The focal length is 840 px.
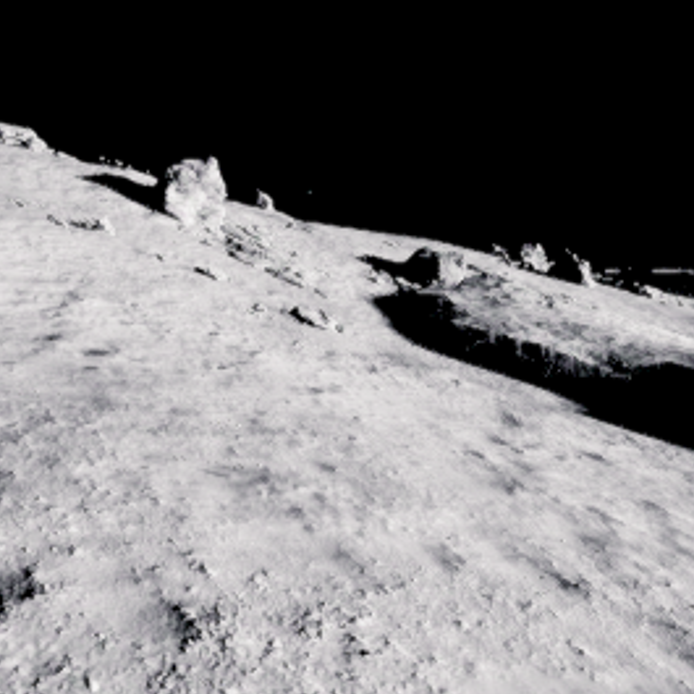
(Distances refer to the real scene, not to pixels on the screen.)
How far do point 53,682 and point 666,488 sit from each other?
13401 mm

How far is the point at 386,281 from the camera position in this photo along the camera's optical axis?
41995 millimetres

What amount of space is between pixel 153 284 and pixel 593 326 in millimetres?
17615

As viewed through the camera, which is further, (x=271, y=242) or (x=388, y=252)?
(x=388, y=252)

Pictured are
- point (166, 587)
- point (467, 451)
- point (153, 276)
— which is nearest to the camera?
point (166, 587)

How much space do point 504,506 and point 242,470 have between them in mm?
3197

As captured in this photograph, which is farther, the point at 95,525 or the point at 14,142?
the point at 14,142

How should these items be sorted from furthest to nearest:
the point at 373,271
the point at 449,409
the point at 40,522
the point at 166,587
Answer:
the point at 373,271 > the point at 449,409 > the point at 40,522 > the point at 166,587

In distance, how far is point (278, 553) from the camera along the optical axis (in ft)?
23.4

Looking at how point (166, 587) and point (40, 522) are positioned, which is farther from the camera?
point (40, 522)

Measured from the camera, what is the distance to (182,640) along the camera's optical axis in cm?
530

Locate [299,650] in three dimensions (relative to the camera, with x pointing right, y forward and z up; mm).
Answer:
(-350, 5644, -1766)

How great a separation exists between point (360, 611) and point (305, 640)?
78cm

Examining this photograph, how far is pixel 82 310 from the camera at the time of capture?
17406 mm

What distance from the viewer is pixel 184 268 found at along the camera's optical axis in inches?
1088

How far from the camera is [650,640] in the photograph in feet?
25.1

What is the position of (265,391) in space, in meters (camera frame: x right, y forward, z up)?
(-1.37, 13.95, -0.64)

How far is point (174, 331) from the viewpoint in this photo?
1814 cm

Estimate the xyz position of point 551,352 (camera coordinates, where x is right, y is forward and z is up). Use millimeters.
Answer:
(6334, 29726, 146)

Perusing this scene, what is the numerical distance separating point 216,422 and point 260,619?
17.1 feet

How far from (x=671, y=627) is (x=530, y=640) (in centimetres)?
176

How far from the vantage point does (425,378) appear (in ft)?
74.9

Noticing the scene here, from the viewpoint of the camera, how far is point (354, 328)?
28.7 m
